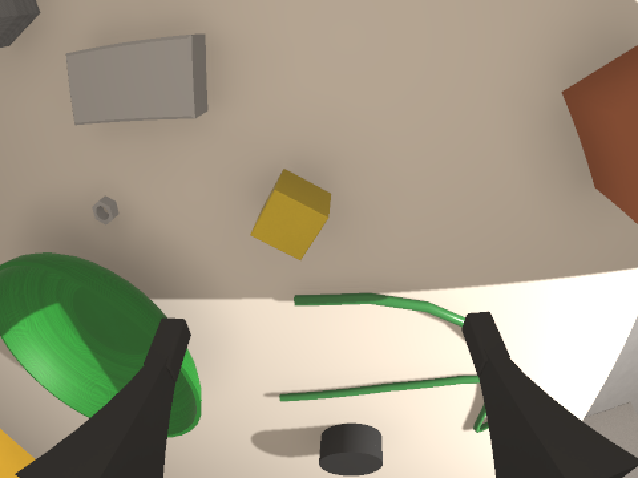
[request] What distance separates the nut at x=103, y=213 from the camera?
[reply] It's 0.179 metres away.
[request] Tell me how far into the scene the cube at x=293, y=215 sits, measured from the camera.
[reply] 0.147 metres or so.
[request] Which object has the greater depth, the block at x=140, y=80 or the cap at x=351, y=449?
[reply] The cap is farther.
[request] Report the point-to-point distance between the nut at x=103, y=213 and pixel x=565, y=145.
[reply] Around 0.241 metres.
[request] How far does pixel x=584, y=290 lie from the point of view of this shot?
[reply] That's 0.186 metres.
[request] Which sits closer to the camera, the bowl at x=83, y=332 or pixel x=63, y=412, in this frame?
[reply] Should be the bowl at x=83, y=332.
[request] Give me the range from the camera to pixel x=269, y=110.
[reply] 0.149 metres or so.
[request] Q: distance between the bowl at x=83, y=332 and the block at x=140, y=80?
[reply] ~0.203 metres
